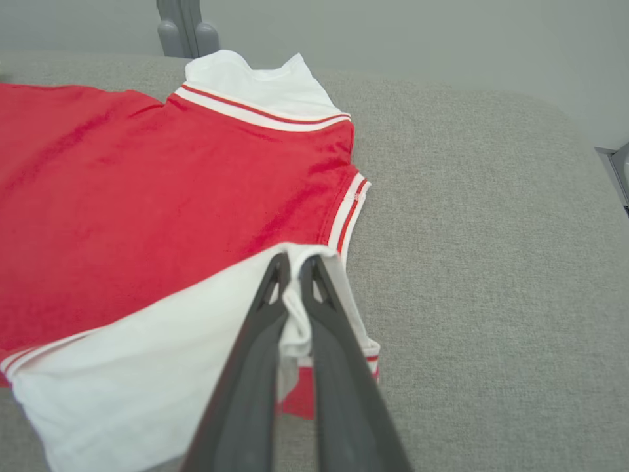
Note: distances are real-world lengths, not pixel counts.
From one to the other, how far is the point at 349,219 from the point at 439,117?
6.59 inches

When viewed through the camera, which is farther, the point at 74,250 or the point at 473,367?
the point at 473,367

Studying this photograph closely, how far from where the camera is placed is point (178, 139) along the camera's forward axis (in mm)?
264

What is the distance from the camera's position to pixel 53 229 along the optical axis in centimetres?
21.1

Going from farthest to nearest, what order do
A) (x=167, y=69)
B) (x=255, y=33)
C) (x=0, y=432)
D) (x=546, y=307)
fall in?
(x=255, y=33) > (x=167, y=69) > (x=546, y=307) > (x=0, y=432)

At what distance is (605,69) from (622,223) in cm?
49.4

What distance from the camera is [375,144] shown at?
30.2cm

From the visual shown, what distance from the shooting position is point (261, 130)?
27.5cm

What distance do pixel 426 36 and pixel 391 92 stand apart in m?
0.32

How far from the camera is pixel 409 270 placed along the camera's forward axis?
249 millimetres

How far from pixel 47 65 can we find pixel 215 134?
0.674 ft

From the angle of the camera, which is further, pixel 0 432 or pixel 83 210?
pixel 83 210

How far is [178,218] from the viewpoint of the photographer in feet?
0.76

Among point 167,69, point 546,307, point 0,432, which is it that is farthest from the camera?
point 167,69

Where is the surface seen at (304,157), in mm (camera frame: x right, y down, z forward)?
(-9, -65, 267)

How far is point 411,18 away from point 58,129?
55.4 cm

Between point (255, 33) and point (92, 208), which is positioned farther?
point (255, 33)

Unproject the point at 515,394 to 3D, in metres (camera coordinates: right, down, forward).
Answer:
(0.134, 0.107, 0.226)

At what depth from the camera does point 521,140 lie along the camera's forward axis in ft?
1.13

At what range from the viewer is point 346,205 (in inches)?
10.15

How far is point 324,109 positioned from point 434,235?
0.473 feet

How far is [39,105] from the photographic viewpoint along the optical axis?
0.26m

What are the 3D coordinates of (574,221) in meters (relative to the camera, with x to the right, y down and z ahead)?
(0.232, -0.013, 0.307)
